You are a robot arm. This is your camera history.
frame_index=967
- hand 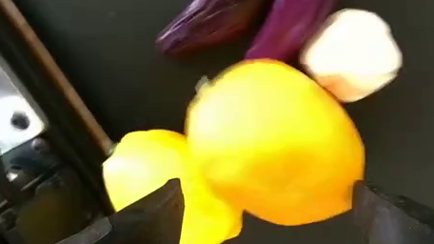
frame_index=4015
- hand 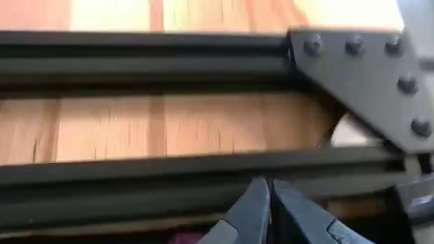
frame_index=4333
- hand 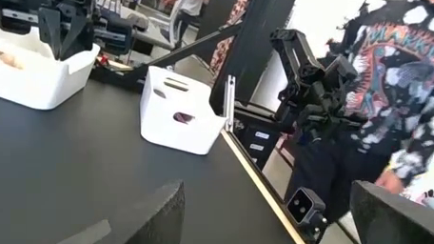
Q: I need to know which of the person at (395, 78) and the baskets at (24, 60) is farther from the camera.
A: The person
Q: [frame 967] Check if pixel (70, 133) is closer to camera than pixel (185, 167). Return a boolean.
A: False
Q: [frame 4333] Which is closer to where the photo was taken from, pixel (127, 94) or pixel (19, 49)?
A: Pixel (19, 49)
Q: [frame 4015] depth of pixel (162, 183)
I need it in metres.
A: 0.111m
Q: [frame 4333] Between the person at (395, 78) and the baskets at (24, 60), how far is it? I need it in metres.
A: 0.927m
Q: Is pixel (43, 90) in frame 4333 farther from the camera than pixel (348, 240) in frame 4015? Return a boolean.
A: True
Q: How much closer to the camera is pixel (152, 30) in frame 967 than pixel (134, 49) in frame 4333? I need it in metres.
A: 1.004m
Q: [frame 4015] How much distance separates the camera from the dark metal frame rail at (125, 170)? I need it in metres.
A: 0.108m
